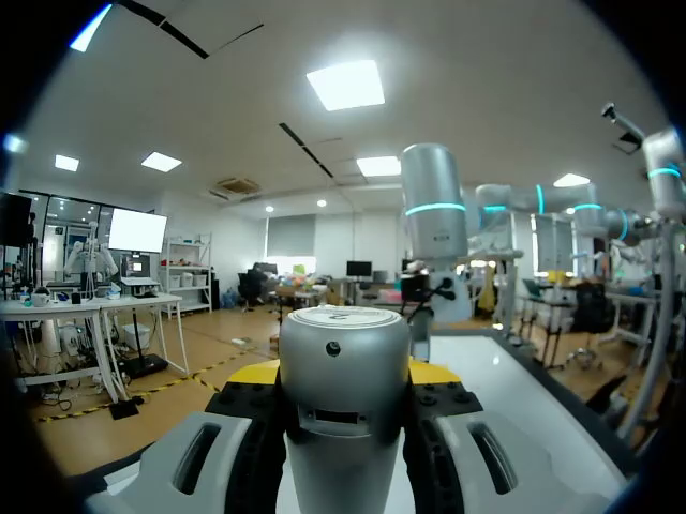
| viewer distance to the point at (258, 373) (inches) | 3.3 |
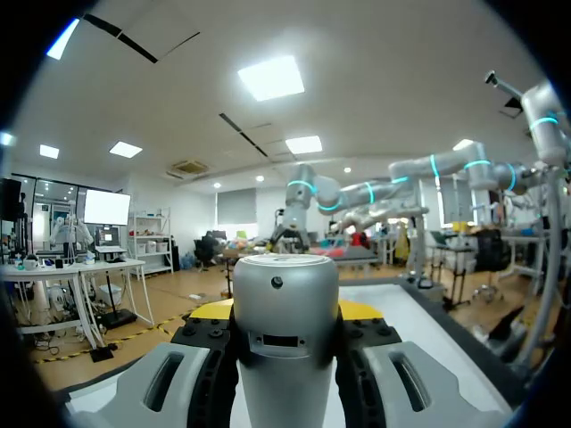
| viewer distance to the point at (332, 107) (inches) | 87.7 |
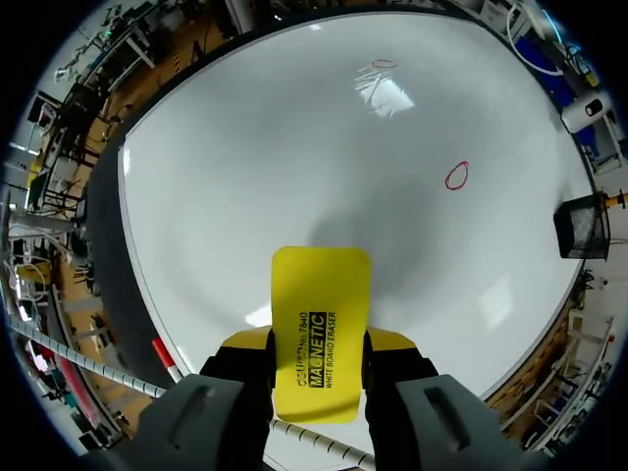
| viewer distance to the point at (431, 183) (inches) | 6.3 |
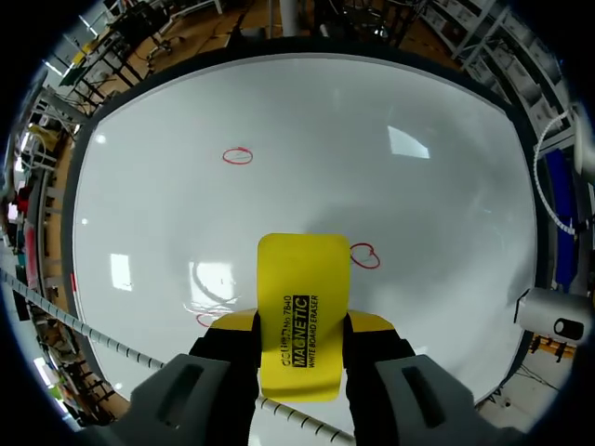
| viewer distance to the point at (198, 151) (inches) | 6.9 |
